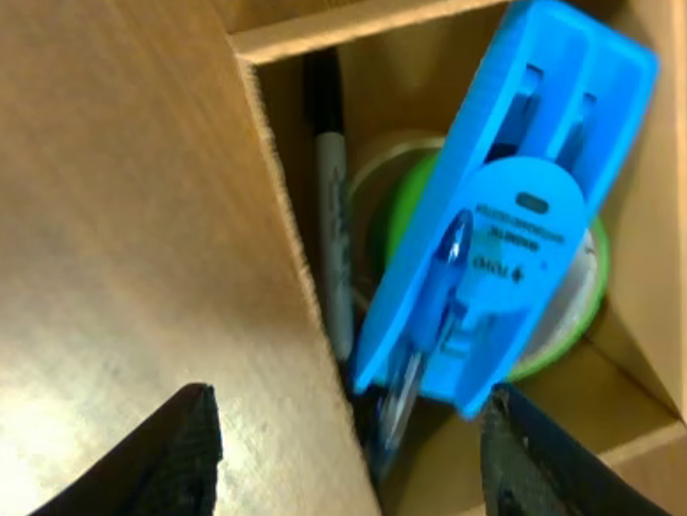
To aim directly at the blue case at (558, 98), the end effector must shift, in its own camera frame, up.
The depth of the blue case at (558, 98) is 18 cm.
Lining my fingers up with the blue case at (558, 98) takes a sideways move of 6 cm to the right.
